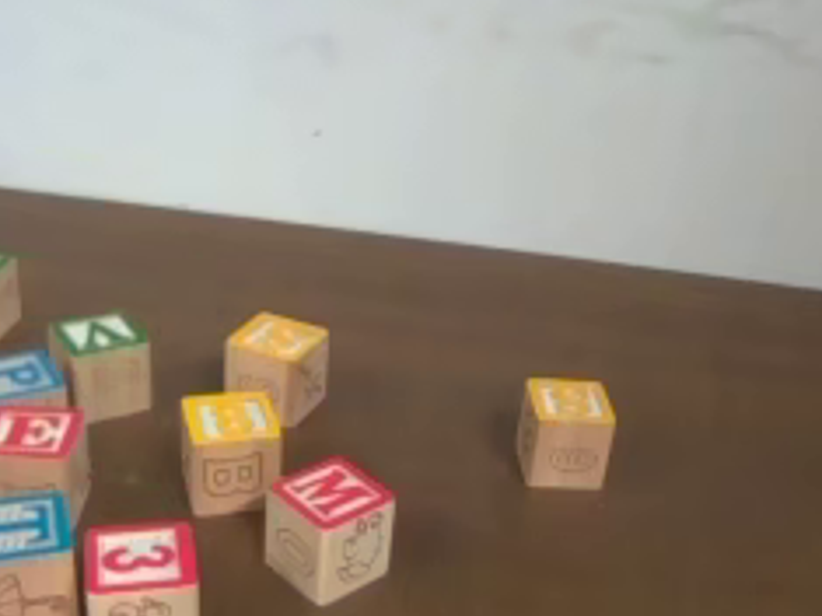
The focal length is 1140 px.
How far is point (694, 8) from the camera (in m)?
0.560
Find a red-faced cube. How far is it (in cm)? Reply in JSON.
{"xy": [26, 456], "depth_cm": 36.2}
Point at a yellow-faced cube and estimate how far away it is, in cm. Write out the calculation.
Location: (274, 351)
Edge pixels: (228, 355), (326, 382)
Apparent size = sqrt((326 - 228)^2 + (382 - 355)^2) = 102 px
True size: about 4.1 cm
Distance from the camera = focal length * true size / apparent size = 1140 * 4.1 / 102 = 45.8 cm
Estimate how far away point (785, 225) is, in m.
0.618
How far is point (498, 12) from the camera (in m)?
0.563
